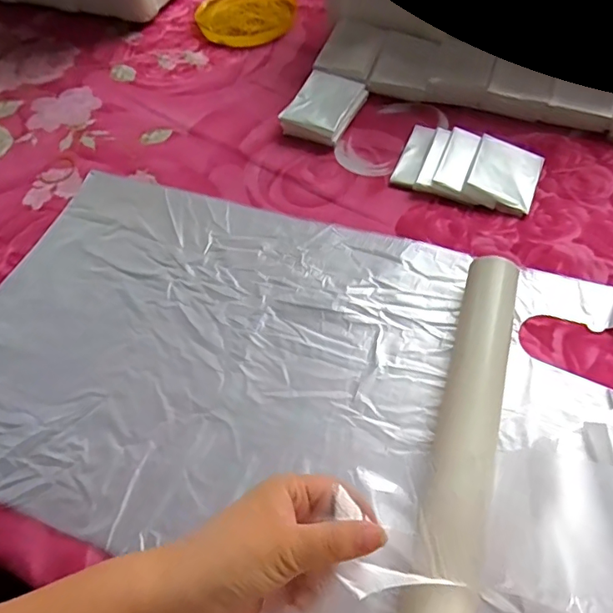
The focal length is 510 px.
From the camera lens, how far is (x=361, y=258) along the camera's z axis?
0.45 meters

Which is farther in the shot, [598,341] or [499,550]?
[598,341]

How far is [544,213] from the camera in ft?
1.49

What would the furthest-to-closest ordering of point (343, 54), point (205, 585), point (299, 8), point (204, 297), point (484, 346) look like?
point (299, 8)
point (343, 54)
point (204, 297)
point (484, 346)
point (205, 585)

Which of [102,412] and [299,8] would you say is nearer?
[102,412]

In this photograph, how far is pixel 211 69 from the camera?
620 millimetres

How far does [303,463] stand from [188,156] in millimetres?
348

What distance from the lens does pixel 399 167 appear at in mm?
497

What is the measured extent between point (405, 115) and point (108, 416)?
0.41 m

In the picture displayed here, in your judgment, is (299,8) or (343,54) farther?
(299,8)

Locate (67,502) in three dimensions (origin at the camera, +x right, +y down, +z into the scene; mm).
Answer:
(-167, 137, 371)

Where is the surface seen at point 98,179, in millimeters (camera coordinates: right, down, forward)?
(-217, -133, 540)

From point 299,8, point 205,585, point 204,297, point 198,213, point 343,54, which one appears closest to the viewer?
point 205,585

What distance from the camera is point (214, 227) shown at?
0.49 m

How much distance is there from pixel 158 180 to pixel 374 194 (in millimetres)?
225

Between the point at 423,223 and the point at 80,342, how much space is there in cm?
31.9

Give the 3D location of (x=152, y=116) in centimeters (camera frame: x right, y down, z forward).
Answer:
(-17.6, -21.7, 58.2)

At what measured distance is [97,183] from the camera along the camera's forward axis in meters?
0.54

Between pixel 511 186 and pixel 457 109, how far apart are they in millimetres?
137

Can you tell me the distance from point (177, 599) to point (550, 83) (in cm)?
54.1

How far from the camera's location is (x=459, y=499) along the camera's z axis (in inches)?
12.22

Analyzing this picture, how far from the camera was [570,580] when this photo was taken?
0.29 m

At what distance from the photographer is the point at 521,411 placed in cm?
36.5
